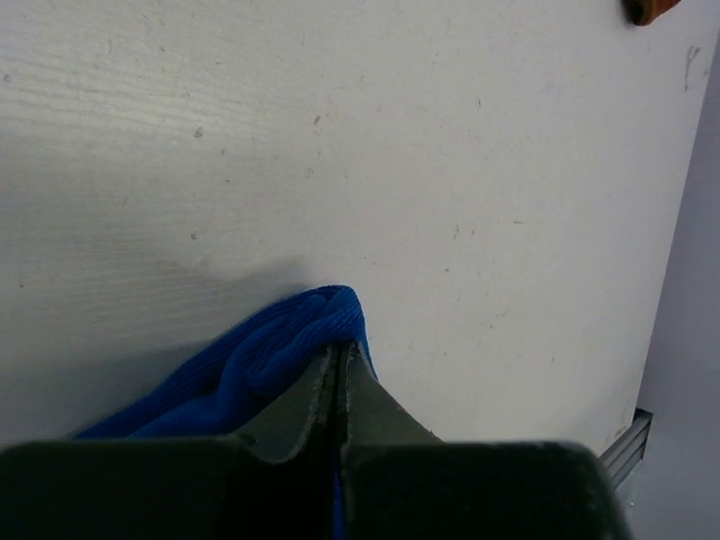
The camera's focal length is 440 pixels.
What's the straight distance from the spot at pixel (551, 491) over to the spot at pixel (505, 74)? I need it in metres.
=> 0.240 metres
How much distance separates the camera from the spot at pixel (596, 204)? I need it in metres.
=> 0.350 metres
What's the distance between the spot at pixel (296, 144) and the spot at pixel (666, 60)? I need it in metres.
=> 0.414 metres
